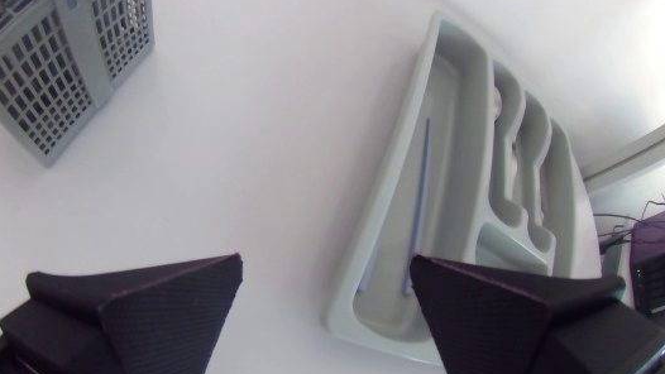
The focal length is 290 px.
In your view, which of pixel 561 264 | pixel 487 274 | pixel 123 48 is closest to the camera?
pixel 487 274

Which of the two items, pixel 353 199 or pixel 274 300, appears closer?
pixel 274 300

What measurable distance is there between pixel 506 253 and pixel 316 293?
18.2cm

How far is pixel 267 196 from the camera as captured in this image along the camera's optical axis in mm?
197

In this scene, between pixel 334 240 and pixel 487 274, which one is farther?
pixel 334 240

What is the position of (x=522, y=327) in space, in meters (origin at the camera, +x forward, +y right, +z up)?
(0.044, 0.038, -0.028)

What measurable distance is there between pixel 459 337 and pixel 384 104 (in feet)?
0.781

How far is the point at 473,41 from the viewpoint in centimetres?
29.6

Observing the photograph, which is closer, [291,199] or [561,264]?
[291,199]

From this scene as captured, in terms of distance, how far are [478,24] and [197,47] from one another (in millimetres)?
549

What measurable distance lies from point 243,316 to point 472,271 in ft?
0.479

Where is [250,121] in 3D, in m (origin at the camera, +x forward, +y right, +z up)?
(0.211, -0.063, 0.050)

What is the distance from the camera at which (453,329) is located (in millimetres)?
70

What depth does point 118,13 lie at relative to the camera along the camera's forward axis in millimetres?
128

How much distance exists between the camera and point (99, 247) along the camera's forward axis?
14.0cm

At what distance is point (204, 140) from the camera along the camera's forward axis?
0.193 m

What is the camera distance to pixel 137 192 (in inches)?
6.37

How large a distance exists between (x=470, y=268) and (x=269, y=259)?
0.139 metres

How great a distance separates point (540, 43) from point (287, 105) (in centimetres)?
60.3

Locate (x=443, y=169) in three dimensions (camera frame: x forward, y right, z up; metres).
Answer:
(0.264, 0.107, 0.017)

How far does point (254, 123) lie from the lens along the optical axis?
8.35 inches

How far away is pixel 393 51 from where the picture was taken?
12.25 inches

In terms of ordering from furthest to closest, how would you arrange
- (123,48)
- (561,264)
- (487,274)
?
(561,264) > (123,48) > (487,274)
